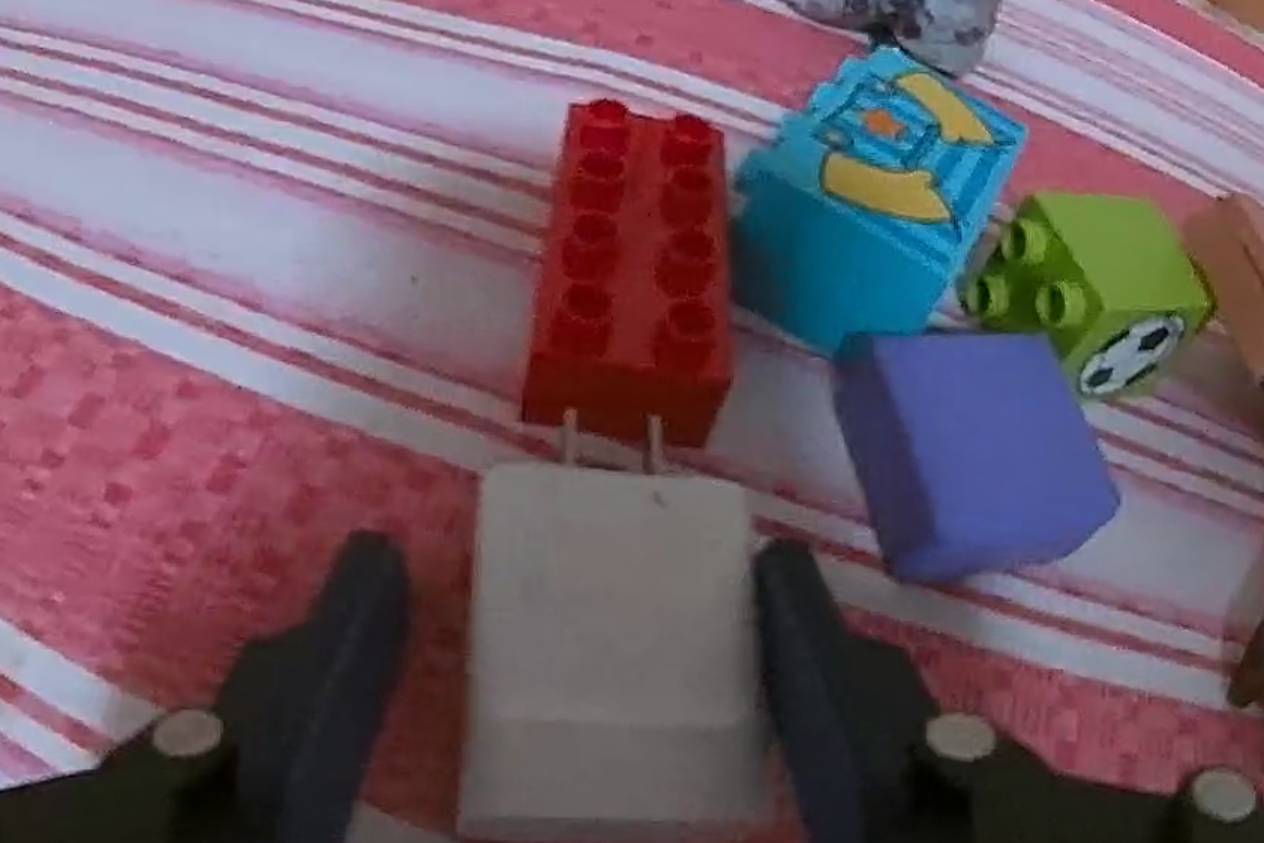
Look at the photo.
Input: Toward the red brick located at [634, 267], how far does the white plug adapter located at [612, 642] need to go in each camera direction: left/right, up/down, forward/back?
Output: Right by 0.5 centimetres; up by 4.7 centimetres; forward by 4.4 centimetres.
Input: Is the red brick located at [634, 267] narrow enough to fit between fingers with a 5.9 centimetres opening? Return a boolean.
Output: True
